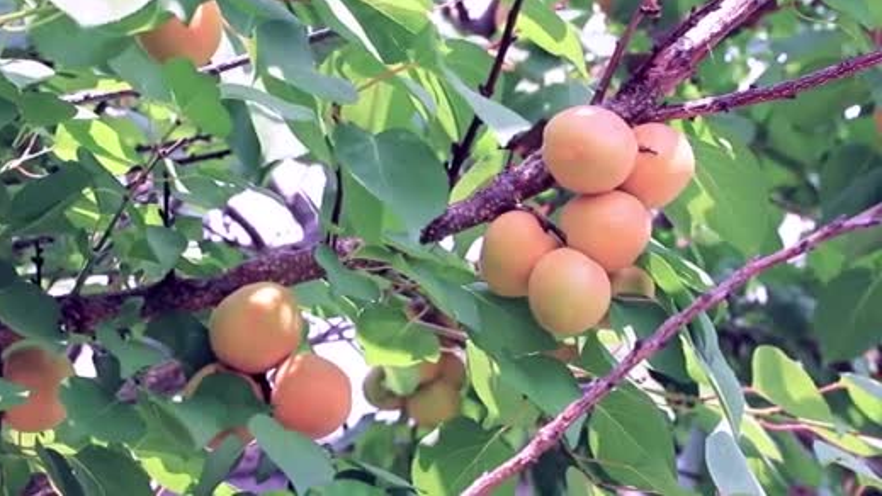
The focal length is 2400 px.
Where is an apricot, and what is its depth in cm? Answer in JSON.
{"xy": [588, 150], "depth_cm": 117.9}
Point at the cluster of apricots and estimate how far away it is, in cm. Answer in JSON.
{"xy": [588, 218], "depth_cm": 120.4}
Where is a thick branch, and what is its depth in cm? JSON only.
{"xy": [153, 299], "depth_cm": 122.4}
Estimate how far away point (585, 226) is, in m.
1.205
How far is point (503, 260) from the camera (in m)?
1.209
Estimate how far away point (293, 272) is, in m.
1.242
